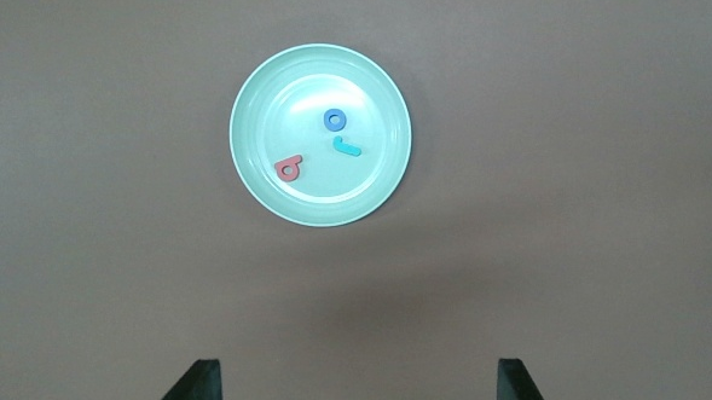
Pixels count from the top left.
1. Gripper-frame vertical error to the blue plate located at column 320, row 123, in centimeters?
10.7 up
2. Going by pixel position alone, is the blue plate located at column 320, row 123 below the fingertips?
no
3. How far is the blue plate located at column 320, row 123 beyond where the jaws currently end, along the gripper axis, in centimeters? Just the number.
37.2
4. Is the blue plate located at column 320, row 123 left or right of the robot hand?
left
